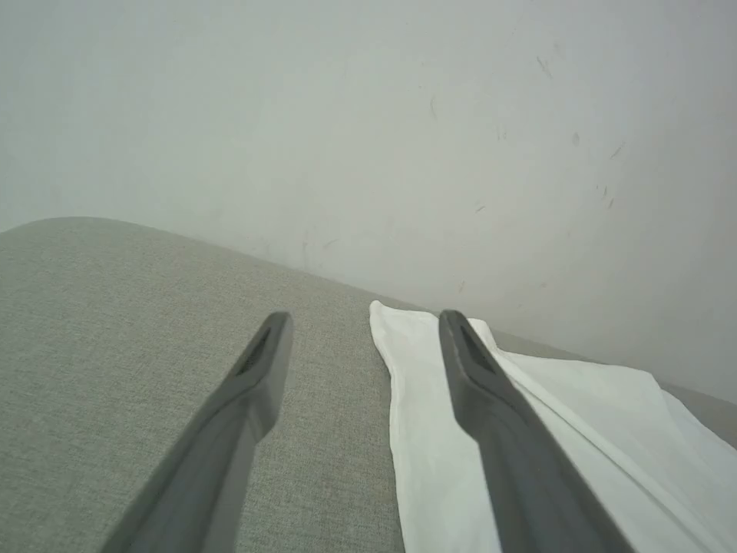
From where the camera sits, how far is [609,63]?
1.484 feet

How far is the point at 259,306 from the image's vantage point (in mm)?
358

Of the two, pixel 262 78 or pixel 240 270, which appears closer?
pixel 240 270

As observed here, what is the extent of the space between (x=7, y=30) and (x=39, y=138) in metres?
0.14

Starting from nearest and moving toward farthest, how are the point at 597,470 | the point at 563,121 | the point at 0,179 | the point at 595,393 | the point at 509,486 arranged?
the point at 509,486
the point at 597,470
the point at 595,393
the point at 563,121
the point at 0,179

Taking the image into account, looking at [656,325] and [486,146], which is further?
[656,325]

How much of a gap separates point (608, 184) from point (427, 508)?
0.51 m

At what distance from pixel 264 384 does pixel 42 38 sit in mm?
671

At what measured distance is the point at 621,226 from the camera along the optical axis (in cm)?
54.9

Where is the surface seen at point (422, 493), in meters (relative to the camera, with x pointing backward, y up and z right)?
(-0.226, -0.130, 0.032)

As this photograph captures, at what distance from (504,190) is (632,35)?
0.24 metres

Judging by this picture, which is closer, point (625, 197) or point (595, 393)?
point (595, 393)

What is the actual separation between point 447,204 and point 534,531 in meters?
0.53

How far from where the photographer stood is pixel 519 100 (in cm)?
48.0

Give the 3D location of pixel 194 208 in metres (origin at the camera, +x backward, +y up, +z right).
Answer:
(-0.584, 0.105, -0.268)

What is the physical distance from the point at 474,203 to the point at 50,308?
494 millimetres

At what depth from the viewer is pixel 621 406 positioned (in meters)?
0.38

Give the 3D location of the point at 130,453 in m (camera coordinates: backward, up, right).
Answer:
(-0.201, -0.094, -0.126)

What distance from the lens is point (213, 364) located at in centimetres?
27.2

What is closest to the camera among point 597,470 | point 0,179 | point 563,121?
point 597,470

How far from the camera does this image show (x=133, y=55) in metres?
0.49

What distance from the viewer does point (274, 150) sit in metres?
0.53

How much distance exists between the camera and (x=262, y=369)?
83mm
